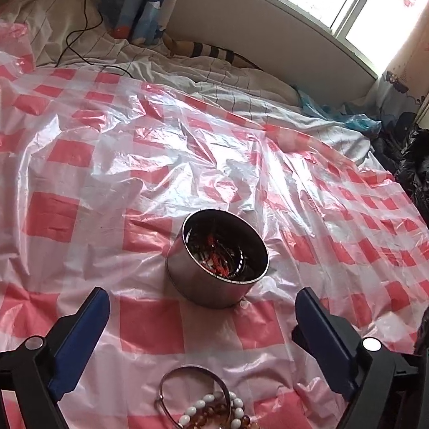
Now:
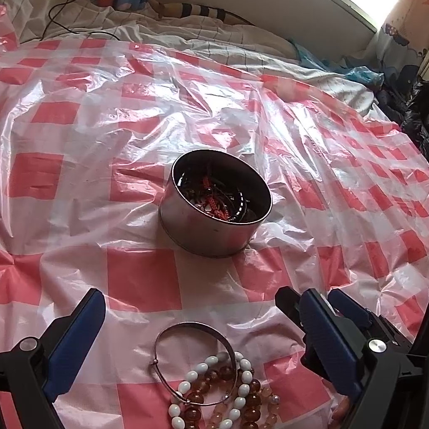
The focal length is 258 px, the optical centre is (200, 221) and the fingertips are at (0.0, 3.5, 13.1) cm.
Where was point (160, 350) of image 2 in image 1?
[165, 388]
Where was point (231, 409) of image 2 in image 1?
out of view
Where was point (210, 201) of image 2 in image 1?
[212, 256]
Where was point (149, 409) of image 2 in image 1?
out of view
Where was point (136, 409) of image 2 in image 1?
out of view
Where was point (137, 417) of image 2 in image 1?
out of view
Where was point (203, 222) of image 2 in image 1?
[207, 279]
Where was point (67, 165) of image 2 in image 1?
[82, 210]
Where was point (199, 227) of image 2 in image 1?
[203, 282]
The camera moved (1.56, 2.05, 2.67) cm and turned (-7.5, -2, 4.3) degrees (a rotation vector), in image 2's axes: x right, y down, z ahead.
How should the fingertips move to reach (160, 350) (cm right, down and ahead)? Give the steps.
Same point in image 1: (165, 388)
Lens distortion: large, but it mostly cancels out here
With the camera's turn undone = (165, 388) rotated by (7.5, 2, -4.3) degrees = (187, 345)
Parallax in x = 187 - 160 = 27 px
Pixels from centre = 187 - 200 = -13 px
Depth = (focal length × move right - pixels from centre × move ahead) / parallax = (258 × 1.56 - (-13) × 2.67) / 27 = (402.48 - (-34.71)) / 27 = 437.19 / 27 = 16.2 cm
Right of the camera ≈ -2.8 cm
Down from the camera ≈ 9.0 cm
From the fingertips = (right, down, depth) - fingertips = (-2.8, 9.0, 16.2) - (0.0, 3.5, 13.1) = (-2.8, 5.5, 3.1) cm
If I closed now, would that point be between the fingertips? no
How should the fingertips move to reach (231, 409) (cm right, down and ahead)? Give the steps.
Same point in image 1: out of view, so can't triangulate
Depth ≈ 14.0 cm
Right of the camera ≈ 2.1 cm
Down from the camera ≈ 12.8 cm
From the fingertips = (right, down, depth) - fingertips = (2.1, 12.8, 14.0) - (0.0, 3.5, 13.1) = (2.1, 9.3, 0.9) cm
If I closed now, would that point be between the fingertips? no
